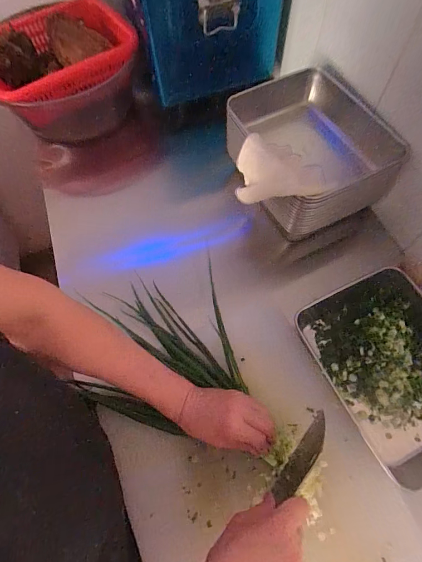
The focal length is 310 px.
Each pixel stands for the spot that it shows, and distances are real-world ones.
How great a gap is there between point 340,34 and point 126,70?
43.4 centimetres

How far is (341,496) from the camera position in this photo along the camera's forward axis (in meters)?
0.395

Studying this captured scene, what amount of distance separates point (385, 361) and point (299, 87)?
486 millimetres

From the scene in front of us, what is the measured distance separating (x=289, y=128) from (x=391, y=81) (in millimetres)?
175

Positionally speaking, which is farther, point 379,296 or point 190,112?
point 190,112

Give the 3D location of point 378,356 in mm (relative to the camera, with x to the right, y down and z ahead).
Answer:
(238, 107, 442)

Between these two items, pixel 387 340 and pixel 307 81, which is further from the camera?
pixel 307 81

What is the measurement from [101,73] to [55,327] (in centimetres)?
58.3

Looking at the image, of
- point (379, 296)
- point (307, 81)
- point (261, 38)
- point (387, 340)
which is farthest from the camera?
point (261, 38)

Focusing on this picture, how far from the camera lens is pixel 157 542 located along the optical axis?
379 millimetres

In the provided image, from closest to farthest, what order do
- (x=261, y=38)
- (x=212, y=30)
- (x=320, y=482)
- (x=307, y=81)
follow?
(x=320, y=482)
(x=307, y=81)
(x=212, y=30)
(x=261, y=38)

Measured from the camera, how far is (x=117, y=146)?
0.806 meters

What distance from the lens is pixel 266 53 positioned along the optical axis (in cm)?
74.7

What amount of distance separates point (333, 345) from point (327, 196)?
22.4 cm

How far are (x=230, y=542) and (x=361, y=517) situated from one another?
199mm

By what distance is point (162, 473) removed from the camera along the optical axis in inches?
15.90

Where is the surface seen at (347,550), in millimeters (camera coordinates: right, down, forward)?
(161, 319, 368)

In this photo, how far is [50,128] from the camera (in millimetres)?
731

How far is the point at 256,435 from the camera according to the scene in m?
0.372

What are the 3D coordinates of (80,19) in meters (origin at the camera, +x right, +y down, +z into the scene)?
(-0.273, -0.546, 0.649)

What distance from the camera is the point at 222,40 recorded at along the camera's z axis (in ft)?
2.143

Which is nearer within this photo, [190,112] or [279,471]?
[279,471]

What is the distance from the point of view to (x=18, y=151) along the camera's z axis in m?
0.907
